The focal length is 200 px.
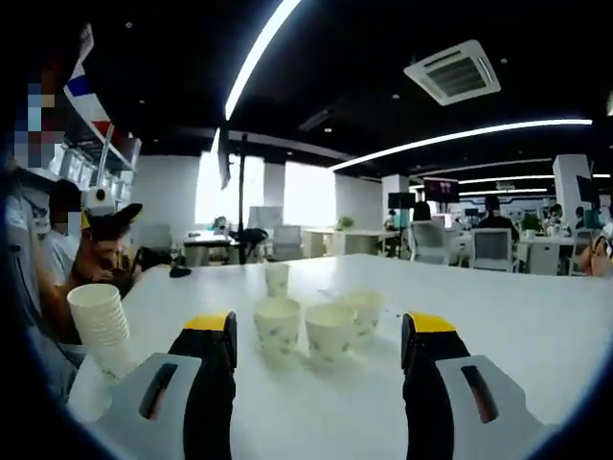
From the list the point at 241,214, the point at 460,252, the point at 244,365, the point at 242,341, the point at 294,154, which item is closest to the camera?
the point at 244,365

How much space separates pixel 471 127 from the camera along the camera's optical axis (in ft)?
8.264

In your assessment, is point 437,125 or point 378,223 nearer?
point 437,125

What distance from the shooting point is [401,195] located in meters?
3.758

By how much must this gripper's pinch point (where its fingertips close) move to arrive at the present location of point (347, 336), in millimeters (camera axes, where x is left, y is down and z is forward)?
(-28, 85, 95)

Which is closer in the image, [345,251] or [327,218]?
[345,251]

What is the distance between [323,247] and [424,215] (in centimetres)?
370.4

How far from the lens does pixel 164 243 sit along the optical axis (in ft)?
8.244

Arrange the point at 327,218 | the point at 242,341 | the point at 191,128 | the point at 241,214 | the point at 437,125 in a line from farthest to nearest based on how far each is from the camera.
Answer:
1. the point at 327,218
2. the point at 191,128
3. the point at 437,125
4. the point at 241,214
5. the point at 242,341

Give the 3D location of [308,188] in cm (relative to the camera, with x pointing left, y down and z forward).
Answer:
(20.5, -105.6, 598.3)

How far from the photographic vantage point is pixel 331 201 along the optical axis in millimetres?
6378

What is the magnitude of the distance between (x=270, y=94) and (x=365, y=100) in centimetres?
143.8

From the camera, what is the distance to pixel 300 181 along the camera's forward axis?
585.8cm

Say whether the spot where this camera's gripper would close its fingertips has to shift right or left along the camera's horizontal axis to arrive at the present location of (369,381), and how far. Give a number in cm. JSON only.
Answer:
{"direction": "right", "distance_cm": 5.6}

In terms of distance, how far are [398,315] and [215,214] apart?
505.1 centimetres

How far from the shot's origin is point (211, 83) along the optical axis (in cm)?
207.8

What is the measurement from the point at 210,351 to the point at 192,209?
522.1 centimetres

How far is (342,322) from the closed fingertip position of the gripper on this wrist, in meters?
0.134

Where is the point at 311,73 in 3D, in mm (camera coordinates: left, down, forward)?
(52, -1928, 2082)

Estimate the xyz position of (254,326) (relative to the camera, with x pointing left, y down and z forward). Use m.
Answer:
(0.118, 0.198, 0.343)

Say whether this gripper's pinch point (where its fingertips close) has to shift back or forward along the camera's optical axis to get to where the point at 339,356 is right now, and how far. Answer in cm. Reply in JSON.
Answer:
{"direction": "forward", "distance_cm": 9.7}

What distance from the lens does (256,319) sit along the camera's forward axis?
24.0cm

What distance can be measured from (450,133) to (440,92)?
1781mm

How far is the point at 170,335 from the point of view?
0.250m

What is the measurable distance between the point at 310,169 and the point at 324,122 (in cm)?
258.8

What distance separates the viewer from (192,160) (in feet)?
14.178

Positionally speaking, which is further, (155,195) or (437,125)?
(155,195)
